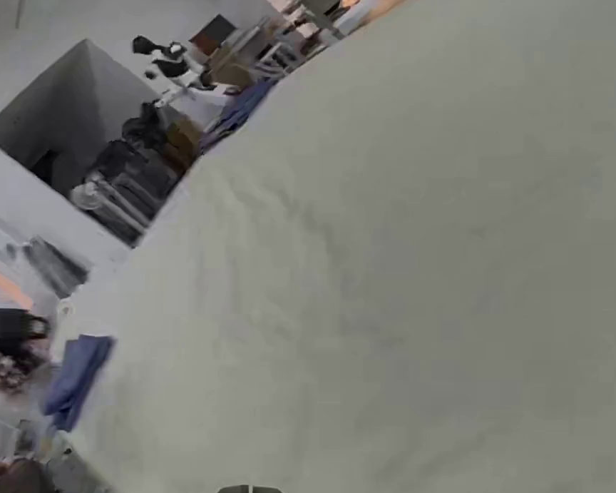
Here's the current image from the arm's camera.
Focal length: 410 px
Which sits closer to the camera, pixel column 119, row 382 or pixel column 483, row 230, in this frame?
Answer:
pixel column 483, row 230
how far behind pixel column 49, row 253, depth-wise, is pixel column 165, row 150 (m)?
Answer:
0.90 metres
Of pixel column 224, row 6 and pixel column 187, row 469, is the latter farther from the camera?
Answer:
no
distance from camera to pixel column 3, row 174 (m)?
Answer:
3.45 metres
